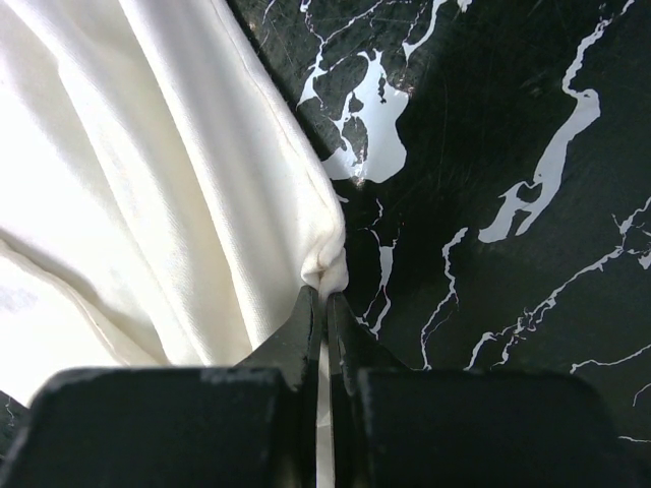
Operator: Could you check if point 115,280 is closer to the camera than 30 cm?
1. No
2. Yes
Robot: 2
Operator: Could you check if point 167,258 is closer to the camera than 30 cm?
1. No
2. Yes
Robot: 2
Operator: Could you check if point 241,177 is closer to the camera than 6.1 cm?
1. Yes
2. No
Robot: 2
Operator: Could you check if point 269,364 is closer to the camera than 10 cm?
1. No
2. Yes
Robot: 2
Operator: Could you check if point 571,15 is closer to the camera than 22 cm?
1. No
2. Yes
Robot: 2
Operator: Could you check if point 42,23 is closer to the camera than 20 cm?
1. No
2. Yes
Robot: 2
